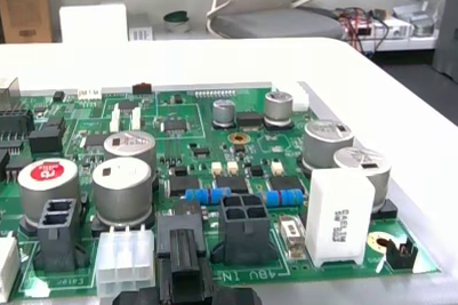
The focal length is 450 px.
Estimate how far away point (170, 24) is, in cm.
279.6
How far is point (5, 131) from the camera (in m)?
0.20
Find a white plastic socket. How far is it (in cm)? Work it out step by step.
Position in the image: (125, 263)
Endpoints: (95, 263), (155, 260)
Span in the image = √((155 - 95)² + (263 - 260)²) = 60 px
Physical span ≈ 1.5 cm
Depth = focal length · physical span / span in the image = 450 · 1.5 / 60 = 11.2 cm
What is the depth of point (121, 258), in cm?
11.3
